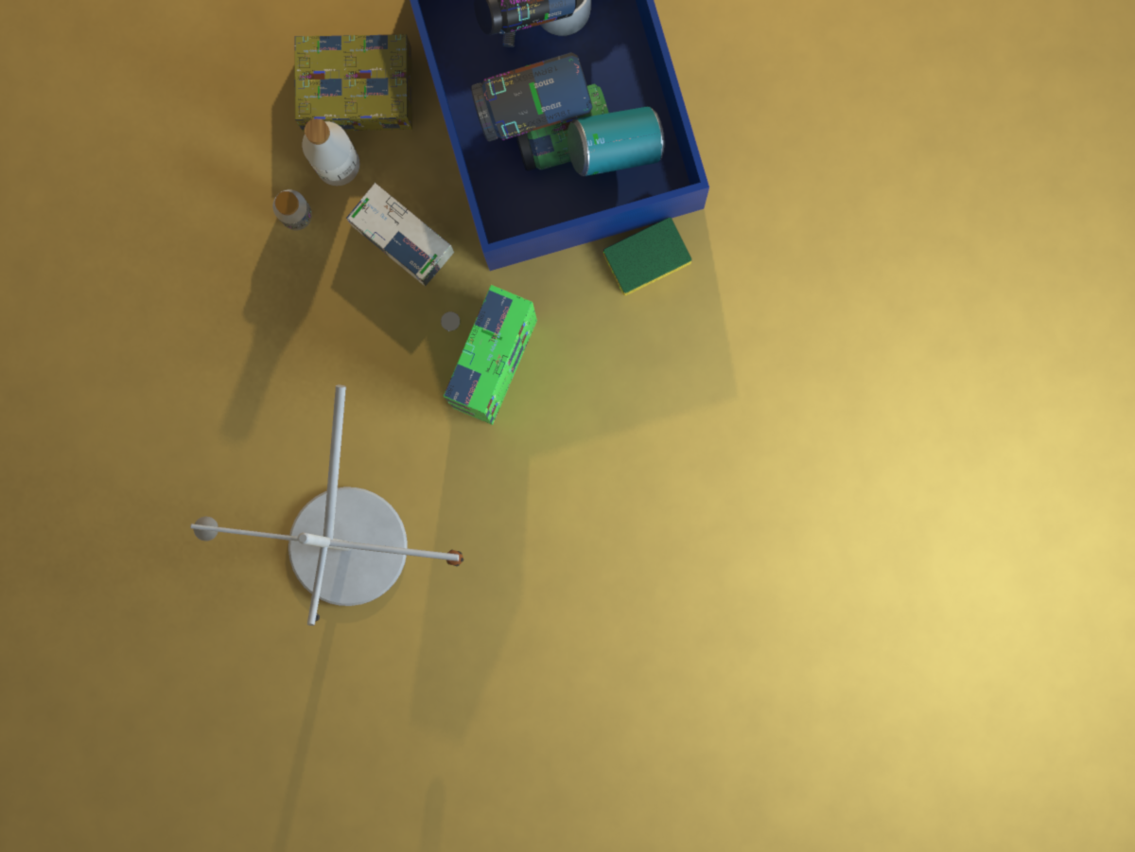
d(the coin at (450, 321), the bottle at (330, 152)) (m):
0.29
the ball at (205, 533) range from camera (m):
2.88
the spot at (920, 406) depth (from camera) (m):
3.15
straight-line distance the ball at (205, 533) to the spot at (416, 672) (m):
0.41
distance from the spot at (501, 316) to the box at (491, 355) (m):
0.05
3D distance between the spot at (480, 399) and the spot at (978, 221) (m):
0.73
